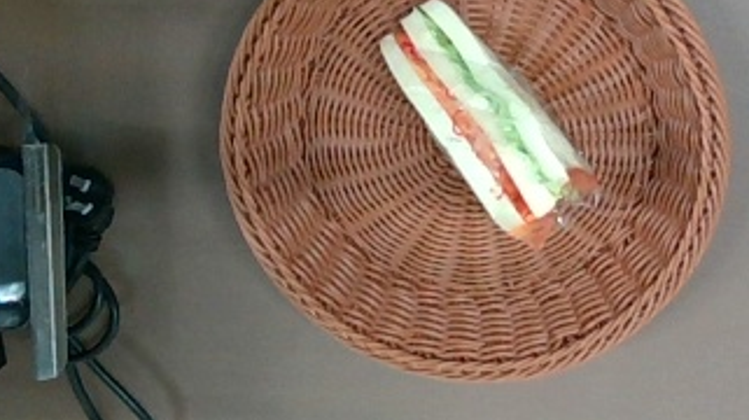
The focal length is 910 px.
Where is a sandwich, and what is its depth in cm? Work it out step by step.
Pixel: (521, 166)
Opposite edges: (447, 150), (528, 88)
Apparent size = √((528 - 447)² + (150 - 88)²) = 102 px
Real size ≈ 5.5 cm
Distance = focal length × real size / apparent size = 910 × 5.5 / 102 = 49.1 cm
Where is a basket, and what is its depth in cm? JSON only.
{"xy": [360, 218], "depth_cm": 58.0}
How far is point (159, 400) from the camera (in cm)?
64.9
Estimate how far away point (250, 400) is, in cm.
64.6
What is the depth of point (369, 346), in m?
0.56
